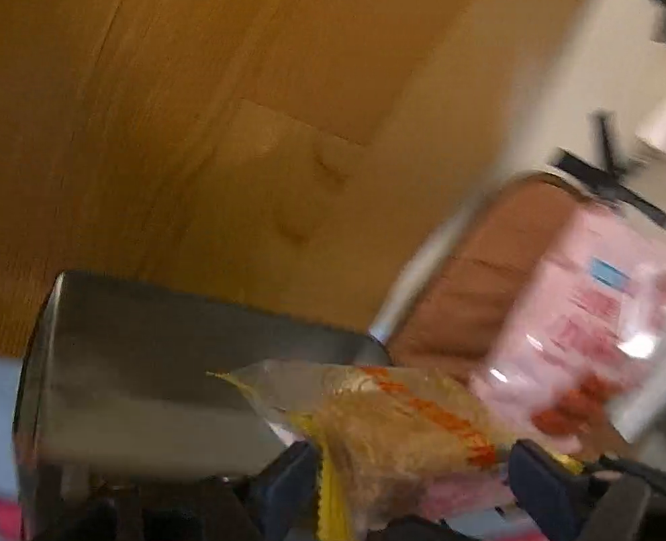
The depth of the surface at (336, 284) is 385 mm.
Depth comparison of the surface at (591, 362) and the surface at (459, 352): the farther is the surface at (459, 352).
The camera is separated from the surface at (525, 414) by 394 mm.
